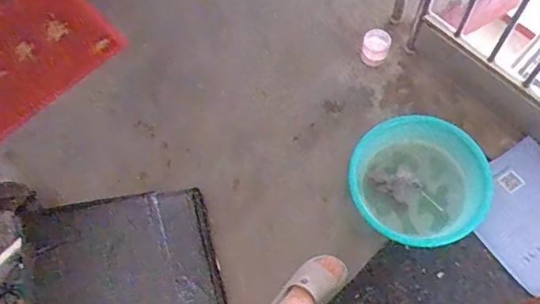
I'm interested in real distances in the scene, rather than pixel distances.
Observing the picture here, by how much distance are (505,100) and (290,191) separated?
0.729 m

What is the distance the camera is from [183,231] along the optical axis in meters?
1.562

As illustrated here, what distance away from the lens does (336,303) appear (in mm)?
1433

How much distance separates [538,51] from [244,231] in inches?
42.04

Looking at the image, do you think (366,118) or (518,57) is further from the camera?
(366,118)

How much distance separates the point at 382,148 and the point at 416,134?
10.5 centimetres

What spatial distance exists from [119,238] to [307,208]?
2.150 feet

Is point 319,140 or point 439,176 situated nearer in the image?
point 439,176

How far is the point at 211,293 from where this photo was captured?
1471mm

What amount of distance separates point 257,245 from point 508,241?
2.657ft

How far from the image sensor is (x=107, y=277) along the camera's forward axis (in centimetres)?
140.8

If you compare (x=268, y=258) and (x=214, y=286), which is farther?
(x=268, y=258)

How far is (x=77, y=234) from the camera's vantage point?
4.580ft

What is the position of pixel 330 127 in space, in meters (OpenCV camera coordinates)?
(0.195, -0.080, 1.647)

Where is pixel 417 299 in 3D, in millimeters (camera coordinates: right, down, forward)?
(400, 400, 1388)

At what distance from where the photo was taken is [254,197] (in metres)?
1.781

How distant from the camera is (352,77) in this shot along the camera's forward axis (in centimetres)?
165.3

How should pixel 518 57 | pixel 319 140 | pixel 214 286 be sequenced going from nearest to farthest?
pixel 518 57
pixel 214 286
pixel 319 140

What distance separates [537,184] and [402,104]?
44.5cm

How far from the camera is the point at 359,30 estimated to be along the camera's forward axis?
1.833 meters

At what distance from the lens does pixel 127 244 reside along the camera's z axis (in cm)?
142.7

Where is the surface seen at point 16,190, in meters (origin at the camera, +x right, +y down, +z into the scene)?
(-0.746, 0.113, 1.508)

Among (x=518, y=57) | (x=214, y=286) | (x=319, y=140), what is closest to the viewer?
(x=518, y=57)
